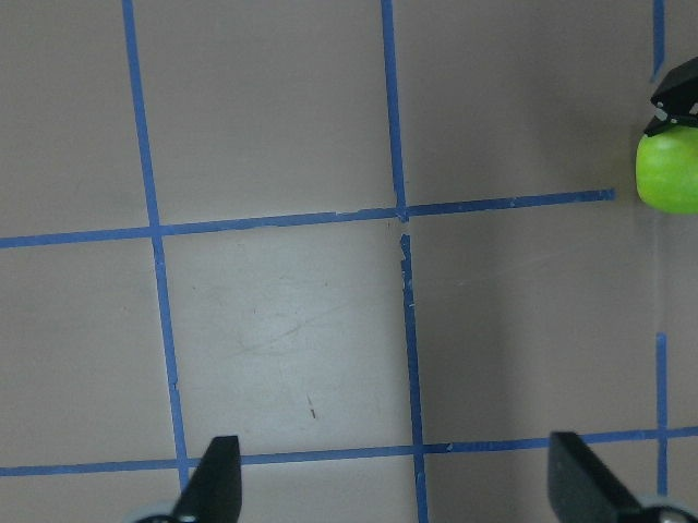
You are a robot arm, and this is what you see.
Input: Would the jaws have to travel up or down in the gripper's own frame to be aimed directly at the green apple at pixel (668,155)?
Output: up
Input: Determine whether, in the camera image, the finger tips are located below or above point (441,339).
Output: below
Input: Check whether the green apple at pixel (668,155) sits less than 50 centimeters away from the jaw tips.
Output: yes
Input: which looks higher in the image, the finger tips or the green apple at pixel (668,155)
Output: the green apple at pixel (668,155)
